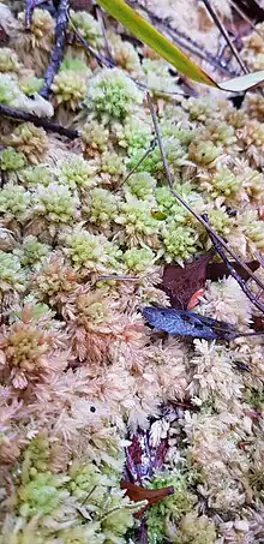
Question: Looking at the picture, what's the actual width of the decaying leaf at x=189, y=323?
Answer: about 8 mm

Question: Give an estimate of the distance between the stick at x=139, y=161 and the dark twig at x=113, y=64.
Answer: about 49 mm

Question: What's the span of the decaying leaf at x=189, y=323 along its longest direction?
Answer: about 34 mm

